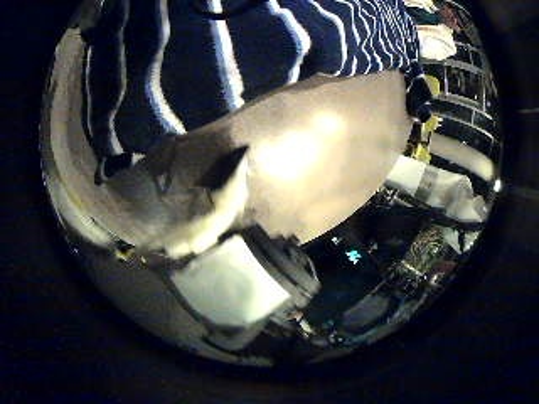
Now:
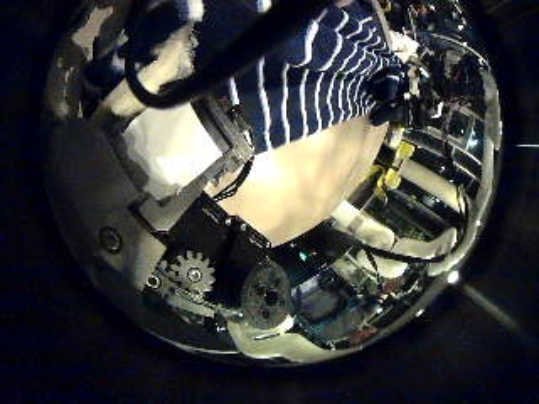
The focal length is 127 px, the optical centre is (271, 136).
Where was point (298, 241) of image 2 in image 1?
[346, 232]
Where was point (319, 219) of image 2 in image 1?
[383, 173]
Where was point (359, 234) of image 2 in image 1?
[435, 196]
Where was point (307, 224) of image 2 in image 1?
[368, 181]
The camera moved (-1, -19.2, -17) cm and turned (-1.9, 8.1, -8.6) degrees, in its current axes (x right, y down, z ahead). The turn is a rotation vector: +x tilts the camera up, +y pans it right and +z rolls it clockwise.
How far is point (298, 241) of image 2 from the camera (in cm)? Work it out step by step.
Same point in image 1: (346, 232)
Lens distortion: too large to triangulate
Estimated depth ≈ 42.3 cm
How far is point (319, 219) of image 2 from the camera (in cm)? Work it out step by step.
Same point in image 1: (383, 173)
Lens distortion: too large to triangulate
Estimated depth ≈ 35.3 cm
